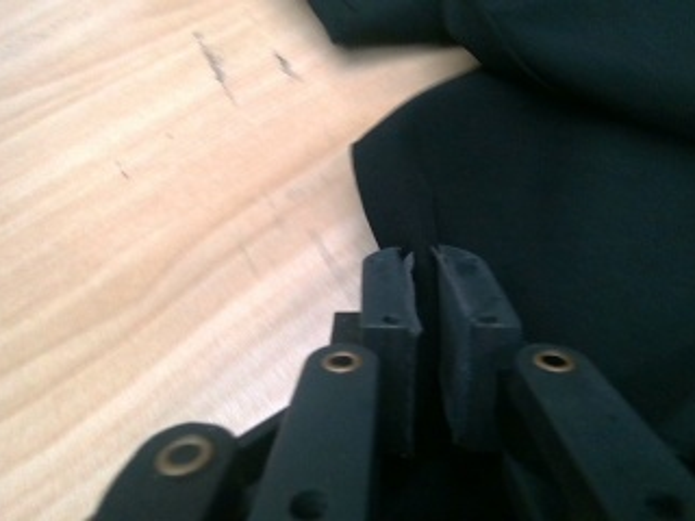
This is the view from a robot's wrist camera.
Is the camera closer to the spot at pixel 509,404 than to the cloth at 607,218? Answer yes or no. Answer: yes
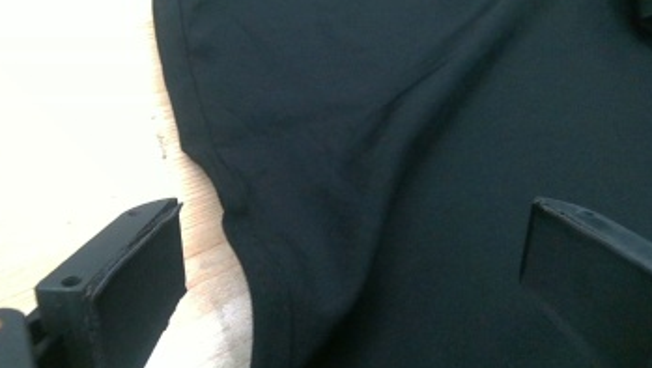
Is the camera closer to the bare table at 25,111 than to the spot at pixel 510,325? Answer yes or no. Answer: no
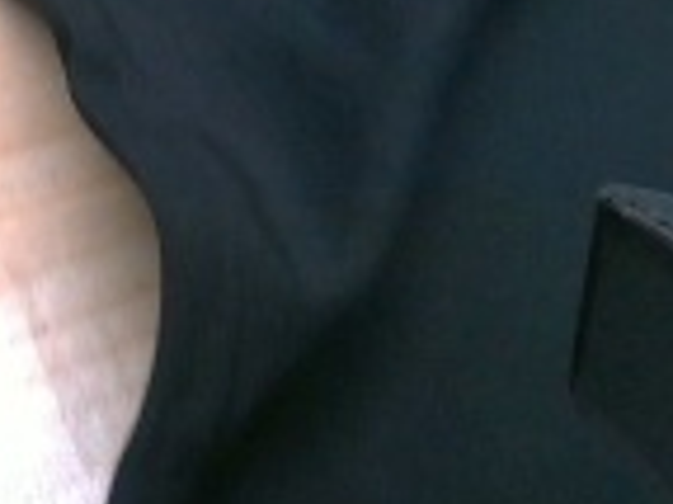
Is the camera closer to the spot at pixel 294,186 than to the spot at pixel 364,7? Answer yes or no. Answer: yes
